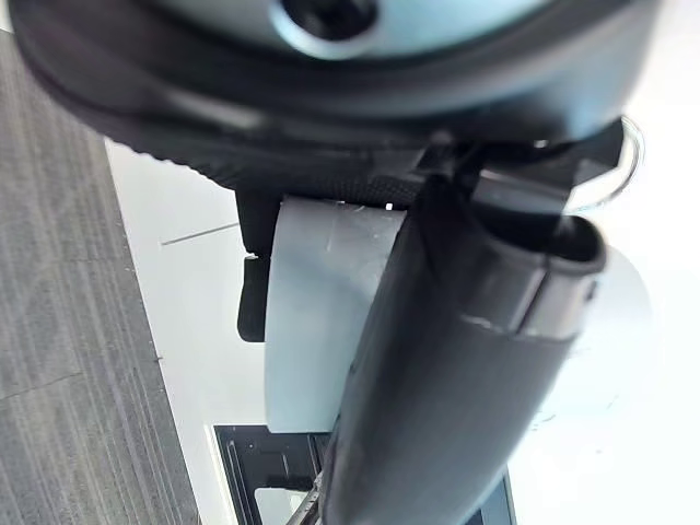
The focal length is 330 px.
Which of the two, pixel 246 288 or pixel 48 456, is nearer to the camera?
pixel 246 288

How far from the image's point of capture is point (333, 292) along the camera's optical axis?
0.309 feet

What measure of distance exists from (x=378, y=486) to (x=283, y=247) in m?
0.066

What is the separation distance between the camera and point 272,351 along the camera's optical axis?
96 mm

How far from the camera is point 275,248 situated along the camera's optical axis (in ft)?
0.319

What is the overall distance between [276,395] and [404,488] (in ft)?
0.144

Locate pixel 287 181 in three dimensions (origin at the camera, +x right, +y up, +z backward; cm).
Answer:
(-2.0, 2.4, -8.6)

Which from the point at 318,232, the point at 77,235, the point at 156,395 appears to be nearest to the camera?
the point at 318,232

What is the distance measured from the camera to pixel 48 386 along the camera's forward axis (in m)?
0.611

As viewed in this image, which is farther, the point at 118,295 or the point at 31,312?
the point at 118,295

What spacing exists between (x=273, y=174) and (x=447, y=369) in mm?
52

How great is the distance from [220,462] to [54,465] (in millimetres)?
292

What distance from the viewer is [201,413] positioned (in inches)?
29.39

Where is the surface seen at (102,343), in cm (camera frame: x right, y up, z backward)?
(-55.7, -14.8, -70.8)

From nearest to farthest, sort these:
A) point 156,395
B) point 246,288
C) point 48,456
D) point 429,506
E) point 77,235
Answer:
point 429,506
point 246,288
point 48,456
point 77,235
point 156,395

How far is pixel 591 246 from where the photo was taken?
5.3cm

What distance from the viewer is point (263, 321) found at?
0.122 meters

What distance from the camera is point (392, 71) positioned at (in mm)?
41

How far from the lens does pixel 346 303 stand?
9.4cm

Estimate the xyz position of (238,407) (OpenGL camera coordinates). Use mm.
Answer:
(-264, -281, -703)

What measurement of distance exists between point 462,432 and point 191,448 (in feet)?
2.943

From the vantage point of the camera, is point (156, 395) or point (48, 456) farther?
point (156, 395)

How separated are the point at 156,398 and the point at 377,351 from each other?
92.7cm
